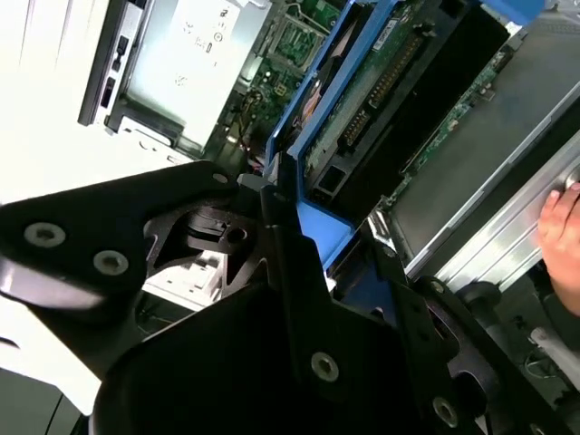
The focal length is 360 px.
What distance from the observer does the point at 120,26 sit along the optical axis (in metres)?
0.26

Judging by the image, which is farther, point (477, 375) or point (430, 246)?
point (430, 246)

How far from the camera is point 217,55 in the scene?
11.03 inches

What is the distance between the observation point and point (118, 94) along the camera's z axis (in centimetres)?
28.9

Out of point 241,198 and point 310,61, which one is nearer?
point 241,198

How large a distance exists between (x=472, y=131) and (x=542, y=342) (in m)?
0.94

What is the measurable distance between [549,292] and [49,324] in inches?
38.12

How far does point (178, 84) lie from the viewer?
11.48 inches

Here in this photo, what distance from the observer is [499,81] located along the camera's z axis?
40.7 cm

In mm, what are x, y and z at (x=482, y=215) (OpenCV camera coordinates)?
(179, 0, 330)

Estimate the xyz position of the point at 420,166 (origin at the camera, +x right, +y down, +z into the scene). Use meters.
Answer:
(0.174, -0.066, 0.475)

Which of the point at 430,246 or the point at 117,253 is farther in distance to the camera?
the point at 430,246

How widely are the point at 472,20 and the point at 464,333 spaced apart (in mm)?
94

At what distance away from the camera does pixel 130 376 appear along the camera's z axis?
0.06 meters

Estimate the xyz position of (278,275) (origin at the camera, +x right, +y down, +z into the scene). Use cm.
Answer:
(-0.2, 1.4, 8.4)

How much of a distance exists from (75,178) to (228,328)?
53.9cm

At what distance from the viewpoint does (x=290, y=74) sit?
0.42m

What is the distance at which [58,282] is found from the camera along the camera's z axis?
0.202 feet

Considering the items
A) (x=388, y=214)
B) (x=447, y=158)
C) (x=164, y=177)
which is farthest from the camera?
(x=388, y=214)

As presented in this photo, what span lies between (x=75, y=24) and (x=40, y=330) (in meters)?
0.28

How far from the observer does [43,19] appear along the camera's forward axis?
0.859 ft

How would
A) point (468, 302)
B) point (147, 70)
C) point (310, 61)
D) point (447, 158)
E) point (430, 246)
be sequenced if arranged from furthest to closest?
point (468, 302) > point (447, 158) > point (310, 61) > point (430, 246) > point (147, 70)
